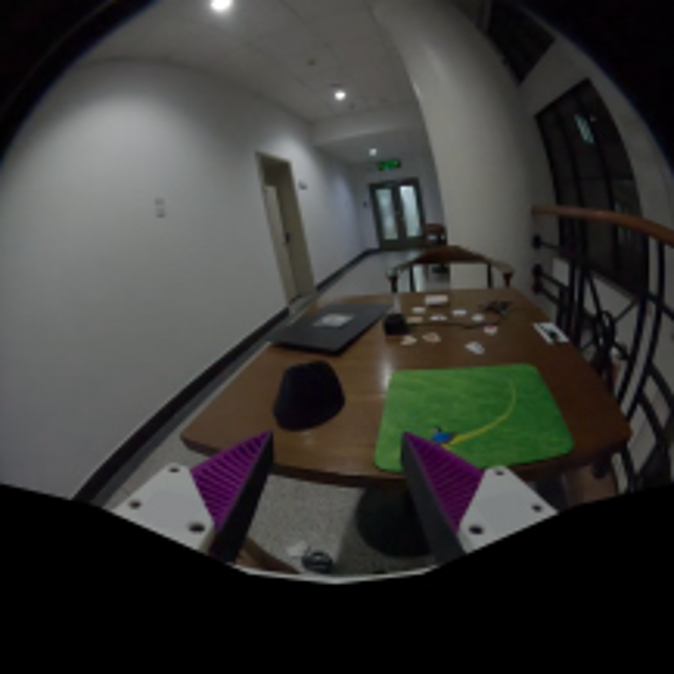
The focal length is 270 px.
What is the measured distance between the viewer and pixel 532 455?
22.5cm

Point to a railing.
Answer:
[610, 302]

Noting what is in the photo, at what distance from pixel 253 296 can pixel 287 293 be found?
2.918ft

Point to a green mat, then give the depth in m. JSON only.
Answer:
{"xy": [486, 411], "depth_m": 0.315}

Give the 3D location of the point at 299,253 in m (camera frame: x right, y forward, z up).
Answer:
(-0.536, 3.777, 1.210)

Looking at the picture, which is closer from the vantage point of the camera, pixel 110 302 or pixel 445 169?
pixel 110 302

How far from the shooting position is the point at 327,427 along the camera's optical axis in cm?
35.8

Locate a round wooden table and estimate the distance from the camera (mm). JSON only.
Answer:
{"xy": [377, 371], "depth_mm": 470}

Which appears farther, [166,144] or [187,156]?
[187,156]

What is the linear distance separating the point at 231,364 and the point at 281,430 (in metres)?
2.21

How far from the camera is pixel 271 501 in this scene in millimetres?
1002

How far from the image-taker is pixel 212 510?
7.4cm

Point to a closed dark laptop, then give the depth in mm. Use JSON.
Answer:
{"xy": [330, 321], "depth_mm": 710}

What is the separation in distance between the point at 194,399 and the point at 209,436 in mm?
1840

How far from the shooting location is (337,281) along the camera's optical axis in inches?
187.16

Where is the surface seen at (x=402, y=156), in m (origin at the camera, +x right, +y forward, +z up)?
(1.584, 5.392, 4.365)

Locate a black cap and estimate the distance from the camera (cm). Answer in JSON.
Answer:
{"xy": [305, 392], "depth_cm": 36.7}

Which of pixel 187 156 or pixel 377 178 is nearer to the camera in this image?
pixel 187 156

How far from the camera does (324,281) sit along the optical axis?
4.50 m

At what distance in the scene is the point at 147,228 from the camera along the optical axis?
4.564ft

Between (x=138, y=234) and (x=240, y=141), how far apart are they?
5.343 ft

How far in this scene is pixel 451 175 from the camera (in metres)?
1.44
